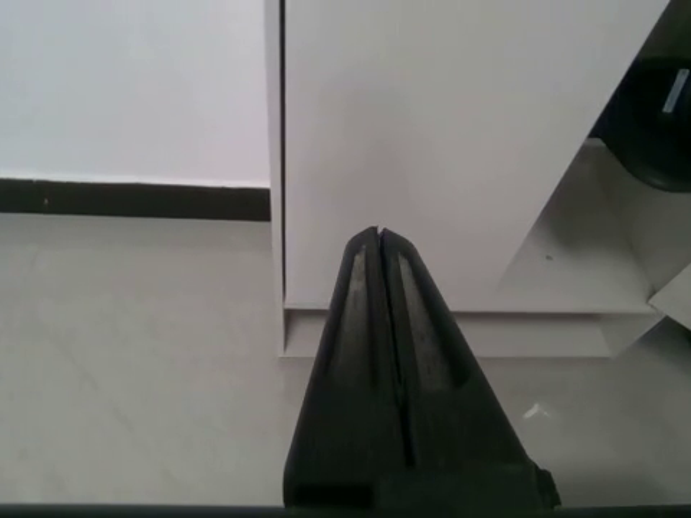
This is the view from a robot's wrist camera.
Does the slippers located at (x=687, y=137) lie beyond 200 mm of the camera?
yep
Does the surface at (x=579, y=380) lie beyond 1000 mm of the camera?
nope
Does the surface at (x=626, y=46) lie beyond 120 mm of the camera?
yep
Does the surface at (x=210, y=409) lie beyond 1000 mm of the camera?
nope
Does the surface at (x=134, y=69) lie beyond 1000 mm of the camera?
nope
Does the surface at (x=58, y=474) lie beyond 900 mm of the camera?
nope
